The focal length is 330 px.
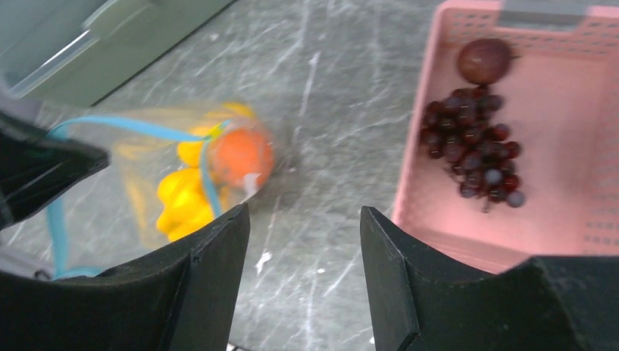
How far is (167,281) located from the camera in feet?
0.23

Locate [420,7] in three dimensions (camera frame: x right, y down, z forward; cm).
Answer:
(15.4, -23.2, 44.4)

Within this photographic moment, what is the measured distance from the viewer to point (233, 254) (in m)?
0.12

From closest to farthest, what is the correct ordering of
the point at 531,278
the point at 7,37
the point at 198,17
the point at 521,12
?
the point at 531,278
the point at 521,12
the point at 7,37
the point at 198,17

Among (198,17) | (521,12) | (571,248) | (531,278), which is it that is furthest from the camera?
(198,17)

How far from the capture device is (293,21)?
19.46 inches

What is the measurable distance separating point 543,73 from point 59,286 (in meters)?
0.49

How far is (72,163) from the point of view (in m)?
0.25

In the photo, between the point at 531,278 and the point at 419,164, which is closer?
the point at 531,278

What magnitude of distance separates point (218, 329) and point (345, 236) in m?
0.34

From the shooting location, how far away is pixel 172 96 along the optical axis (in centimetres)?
53.6

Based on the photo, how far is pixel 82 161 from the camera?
0.834ft

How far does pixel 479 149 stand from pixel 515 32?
5.78 inches

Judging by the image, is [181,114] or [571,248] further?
[181,114]

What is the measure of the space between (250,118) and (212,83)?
118mm

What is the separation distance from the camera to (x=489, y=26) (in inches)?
14.44

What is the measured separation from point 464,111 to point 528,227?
0.520 feet

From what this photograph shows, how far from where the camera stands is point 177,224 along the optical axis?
0.42 meters

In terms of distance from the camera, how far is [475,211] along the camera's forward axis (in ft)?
1.29

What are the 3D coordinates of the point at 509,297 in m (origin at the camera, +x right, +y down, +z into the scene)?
(0.025, 0.015, 0.040)

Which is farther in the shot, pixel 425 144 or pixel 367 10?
pixel 367 10

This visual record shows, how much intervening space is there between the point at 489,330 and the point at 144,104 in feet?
1.98

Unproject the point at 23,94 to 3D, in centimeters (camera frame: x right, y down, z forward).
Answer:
(-40.6, -11.5, 47.1)
